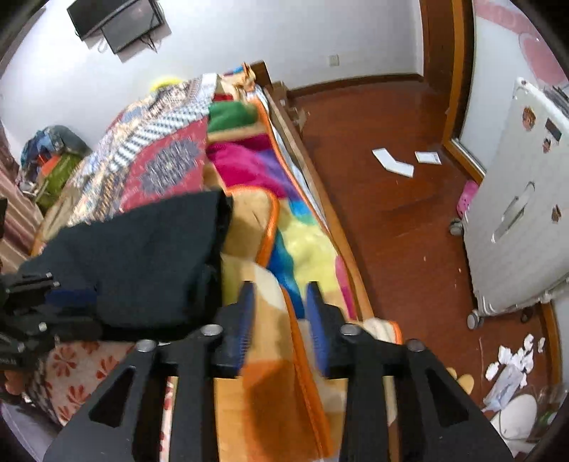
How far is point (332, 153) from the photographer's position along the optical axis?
101.4cm

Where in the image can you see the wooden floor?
[391, 213]

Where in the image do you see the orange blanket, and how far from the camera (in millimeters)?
(270,398), 114 millimeters

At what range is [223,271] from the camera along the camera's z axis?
0.177 meters

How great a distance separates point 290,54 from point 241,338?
173.1 centimetres

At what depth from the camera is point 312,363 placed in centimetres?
13.9

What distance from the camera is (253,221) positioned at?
258 millimetres

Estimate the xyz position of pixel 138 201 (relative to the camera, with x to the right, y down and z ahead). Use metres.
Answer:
(-0.213, -0.054, 0.291)

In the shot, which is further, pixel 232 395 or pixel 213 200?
pixel 213 200

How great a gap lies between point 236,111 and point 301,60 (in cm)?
140.5

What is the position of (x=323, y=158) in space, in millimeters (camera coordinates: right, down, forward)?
(230, -376, 1010)

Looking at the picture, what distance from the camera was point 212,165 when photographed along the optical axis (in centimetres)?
31.2

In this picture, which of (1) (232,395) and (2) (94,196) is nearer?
(1) (232,395)

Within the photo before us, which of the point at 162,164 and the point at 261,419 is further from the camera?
the point at 162,164

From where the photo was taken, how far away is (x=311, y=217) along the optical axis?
0.333 metres

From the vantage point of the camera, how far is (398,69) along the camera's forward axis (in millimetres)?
1286

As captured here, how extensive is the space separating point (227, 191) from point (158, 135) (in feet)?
0.823

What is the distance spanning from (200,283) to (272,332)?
0.061 m

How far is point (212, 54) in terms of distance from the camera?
1073 mm
